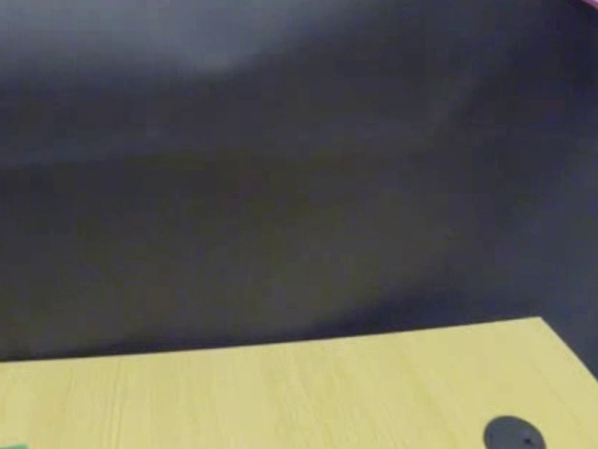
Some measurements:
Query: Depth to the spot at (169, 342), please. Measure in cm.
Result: The spot at (169, 342) sits about 35.0 cm away.
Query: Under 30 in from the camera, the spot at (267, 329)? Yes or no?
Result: yes
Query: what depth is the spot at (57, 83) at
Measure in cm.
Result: I'd say 23.6 cm.
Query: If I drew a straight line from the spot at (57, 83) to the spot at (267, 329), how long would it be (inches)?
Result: Roughly 10.3 in.
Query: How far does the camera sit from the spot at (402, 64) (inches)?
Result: 11.5 in or so.
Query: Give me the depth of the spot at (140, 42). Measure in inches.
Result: Approximately 9.5 in.
